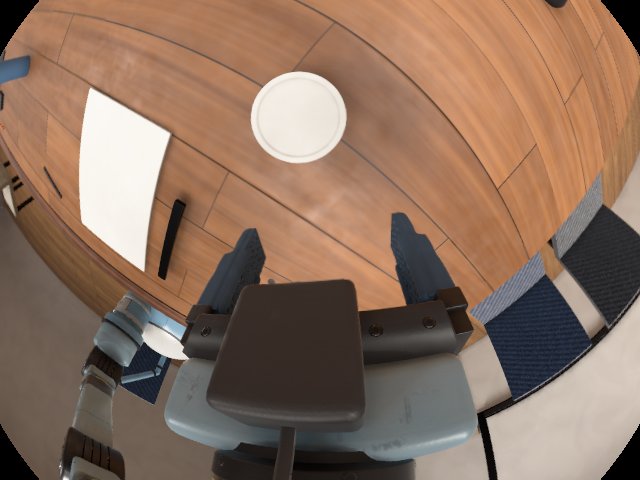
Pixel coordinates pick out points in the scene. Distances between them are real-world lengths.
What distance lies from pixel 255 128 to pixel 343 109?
75 millimetres

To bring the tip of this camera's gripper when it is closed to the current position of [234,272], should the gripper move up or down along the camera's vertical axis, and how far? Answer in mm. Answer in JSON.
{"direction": "down", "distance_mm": 20}

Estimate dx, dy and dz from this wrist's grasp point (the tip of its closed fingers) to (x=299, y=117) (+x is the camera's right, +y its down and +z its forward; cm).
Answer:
(-2.0, -9.8, 0.5)

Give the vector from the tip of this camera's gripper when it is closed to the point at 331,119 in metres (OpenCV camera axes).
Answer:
(0.006, -0.096, 0.006)

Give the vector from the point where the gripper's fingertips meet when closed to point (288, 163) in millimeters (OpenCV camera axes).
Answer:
(-44, -97, 117)

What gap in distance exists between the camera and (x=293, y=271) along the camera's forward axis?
37.9 centimetres

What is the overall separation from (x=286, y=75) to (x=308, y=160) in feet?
0.251

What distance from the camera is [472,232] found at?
12.60 inches

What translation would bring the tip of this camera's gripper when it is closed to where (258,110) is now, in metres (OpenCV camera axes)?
(-0.055, -0.106, 0.001)

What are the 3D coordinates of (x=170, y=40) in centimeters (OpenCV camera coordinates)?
(-20.4, -27.2, 16.5)

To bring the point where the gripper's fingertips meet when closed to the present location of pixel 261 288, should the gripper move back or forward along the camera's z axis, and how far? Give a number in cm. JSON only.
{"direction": "back", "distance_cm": 10.2}

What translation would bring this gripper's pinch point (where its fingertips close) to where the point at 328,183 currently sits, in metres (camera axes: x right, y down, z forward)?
(0.008, -0.073, 0.131)

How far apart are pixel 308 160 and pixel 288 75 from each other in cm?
7.6

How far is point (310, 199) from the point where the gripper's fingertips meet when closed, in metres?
0.155

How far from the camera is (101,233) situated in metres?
0.343

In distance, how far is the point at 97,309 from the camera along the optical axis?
7.237 ft

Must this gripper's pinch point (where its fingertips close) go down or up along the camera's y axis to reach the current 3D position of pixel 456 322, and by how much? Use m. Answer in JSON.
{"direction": "down", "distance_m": 0.034}

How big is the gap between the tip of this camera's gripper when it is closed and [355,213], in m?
0.165

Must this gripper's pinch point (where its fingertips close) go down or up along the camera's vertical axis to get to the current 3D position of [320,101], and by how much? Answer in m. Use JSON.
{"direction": "up", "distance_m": 0.109}

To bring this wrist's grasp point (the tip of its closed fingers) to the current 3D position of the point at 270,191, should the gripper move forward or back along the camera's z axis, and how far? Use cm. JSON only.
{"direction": "forward", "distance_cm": 14.0}
